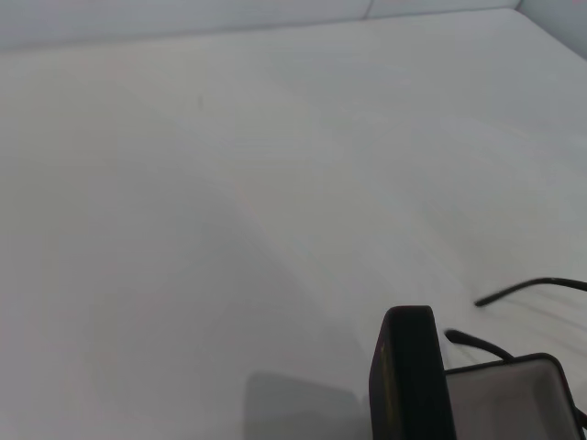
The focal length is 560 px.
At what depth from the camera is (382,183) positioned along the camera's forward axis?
0.405 metres

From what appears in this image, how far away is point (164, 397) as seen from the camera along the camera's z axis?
241 mm

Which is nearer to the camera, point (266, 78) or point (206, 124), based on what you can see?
point (206, 124)

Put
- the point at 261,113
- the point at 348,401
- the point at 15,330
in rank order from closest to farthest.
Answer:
1. the point at 15,330
2. the point at 348,401
3. the point at 261,113

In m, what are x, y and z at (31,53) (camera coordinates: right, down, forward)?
(-0.163, -0.108, 0.360)

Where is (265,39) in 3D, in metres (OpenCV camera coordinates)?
(-0.019, -0.159, 0.487)

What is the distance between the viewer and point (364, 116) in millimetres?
460

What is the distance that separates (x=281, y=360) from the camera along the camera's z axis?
10.78 inches

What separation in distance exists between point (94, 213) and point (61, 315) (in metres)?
0.064

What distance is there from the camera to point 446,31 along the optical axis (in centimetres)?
66.0

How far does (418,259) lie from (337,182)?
0.076 m

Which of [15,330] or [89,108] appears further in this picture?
[89,108]

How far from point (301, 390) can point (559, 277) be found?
23.8cm

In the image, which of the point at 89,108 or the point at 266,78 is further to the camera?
the point at 266,78

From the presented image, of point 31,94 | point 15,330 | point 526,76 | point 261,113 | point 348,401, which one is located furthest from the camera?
point 526,76

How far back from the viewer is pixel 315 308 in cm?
30.3

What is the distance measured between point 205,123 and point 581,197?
0.343m

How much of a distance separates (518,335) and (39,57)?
0.348 metres

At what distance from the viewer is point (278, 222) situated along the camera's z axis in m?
0.339

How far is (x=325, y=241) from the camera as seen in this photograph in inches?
13.45

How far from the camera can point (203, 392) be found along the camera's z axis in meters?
0.248

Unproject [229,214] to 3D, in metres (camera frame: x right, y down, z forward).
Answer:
(-0.034, -0.004, 0.328)

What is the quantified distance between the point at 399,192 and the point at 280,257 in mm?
128
